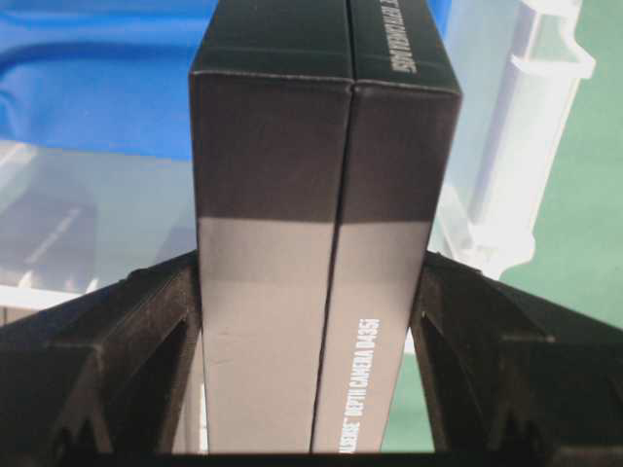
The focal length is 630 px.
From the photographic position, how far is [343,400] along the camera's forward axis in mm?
161

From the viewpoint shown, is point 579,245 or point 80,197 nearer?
point 80,197

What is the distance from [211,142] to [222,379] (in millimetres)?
69

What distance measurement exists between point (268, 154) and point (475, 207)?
0.16 metres

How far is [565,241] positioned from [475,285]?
36.7 centimetres

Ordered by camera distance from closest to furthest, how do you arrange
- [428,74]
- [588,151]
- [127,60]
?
[428,74] → [127,60] → [588,151]

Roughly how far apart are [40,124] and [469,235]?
0.841 feet

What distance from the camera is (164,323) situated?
0.395 ft

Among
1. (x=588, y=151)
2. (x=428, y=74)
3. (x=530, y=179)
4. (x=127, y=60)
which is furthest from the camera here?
(x=588, y=151)

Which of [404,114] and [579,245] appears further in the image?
[579,245]

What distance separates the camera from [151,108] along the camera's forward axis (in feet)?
1.18

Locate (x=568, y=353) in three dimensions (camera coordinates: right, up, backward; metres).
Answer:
(0.036, -0.016, -0.088)

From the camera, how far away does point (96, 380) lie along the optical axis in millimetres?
90

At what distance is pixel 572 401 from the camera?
0.08 m

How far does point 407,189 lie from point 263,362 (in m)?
0.06

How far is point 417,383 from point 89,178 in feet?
1.01

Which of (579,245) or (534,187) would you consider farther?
(579,245)

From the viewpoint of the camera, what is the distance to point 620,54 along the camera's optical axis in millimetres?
386

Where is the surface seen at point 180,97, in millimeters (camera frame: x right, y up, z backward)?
(-72, 81, -355)

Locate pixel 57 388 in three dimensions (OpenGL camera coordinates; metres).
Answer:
(-0.032, -0.019, -0.081)

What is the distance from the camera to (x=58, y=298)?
27.1 centimetres

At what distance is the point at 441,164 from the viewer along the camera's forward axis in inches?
4.61

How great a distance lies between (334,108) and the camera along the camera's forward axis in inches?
4.23
